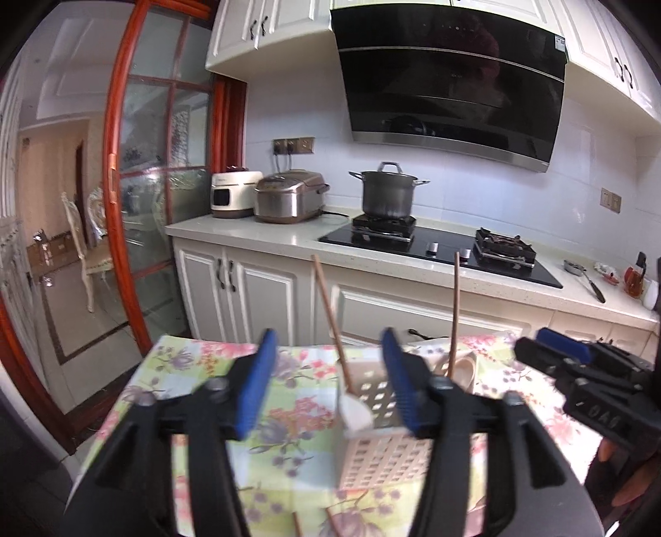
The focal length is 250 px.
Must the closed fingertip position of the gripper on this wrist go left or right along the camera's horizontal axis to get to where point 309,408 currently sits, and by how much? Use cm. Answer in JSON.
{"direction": "left", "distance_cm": 2.9}

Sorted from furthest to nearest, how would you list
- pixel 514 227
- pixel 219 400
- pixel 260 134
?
pixel 260 134
pixel 514 227
pixel 219 400

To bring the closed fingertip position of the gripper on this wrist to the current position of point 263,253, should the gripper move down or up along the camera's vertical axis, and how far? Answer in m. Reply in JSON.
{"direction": "up", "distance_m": 0.096}

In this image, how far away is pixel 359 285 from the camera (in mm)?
733

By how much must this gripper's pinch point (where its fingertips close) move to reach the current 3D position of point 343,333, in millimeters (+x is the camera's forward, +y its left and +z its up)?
(688, -48, -167)

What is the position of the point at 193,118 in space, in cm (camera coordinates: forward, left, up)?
(111.7, 78.0, 88.3)

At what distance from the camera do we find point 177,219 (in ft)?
4.07

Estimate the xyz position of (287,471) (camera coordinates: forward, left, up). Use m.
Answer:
(0.230, 0.049, -0.234)

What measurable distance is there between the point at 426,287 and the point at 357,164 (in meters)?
0.78

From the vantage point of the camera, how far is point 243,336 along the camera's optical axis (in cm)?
104.8

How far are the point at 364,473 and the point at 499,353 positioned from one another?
41.3cm

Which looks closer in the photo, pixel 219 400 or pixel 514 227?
pixel 219 400

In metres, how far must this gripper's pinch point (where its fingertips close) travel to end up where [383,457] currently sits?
0.14

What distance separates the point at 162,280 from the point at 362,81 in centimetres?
141.3

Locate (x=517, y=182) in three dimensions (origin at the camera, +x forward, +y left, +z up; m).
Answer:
(0.878, -0.864, 0.412)

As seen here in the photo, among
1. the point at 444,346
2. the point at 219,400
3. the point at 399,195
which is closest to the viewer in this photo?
the point at 219,400

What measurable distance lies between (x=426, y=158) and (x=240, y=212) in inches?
35.31

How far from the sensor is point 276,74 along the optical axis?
1.12m

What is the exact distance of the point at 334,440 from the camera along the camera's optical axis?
0.825 feet

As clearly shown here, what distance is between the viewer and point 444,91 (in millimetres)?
715

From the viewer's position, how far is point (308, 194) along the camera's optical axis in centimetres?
103.7

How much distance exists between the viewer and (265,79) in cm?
116.6

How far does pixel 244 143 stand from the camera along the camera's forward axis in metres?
1.37

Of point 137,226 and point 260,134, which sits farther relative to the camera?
point 260,134

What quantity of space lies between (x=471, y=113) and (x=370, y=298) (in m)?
0.82

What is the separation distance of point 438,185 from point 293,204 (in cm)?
66.2
